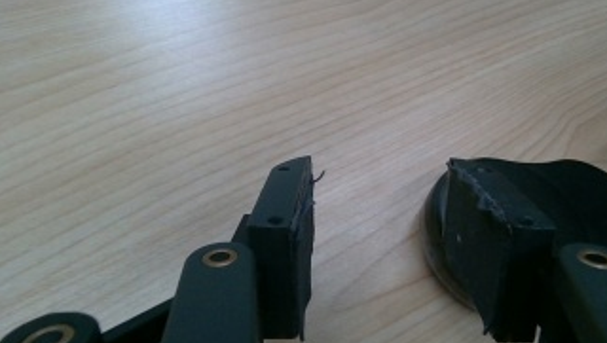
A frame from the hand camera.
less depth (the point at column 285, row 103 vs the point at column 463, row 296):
the point at column 463, row 296
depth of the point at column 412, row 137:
0.152 meters
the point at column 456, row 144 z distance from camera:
0.152 meters
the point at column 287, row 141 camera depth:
0.146 meters
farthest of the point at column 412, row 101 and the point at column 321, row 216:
the point at column 412, row 101
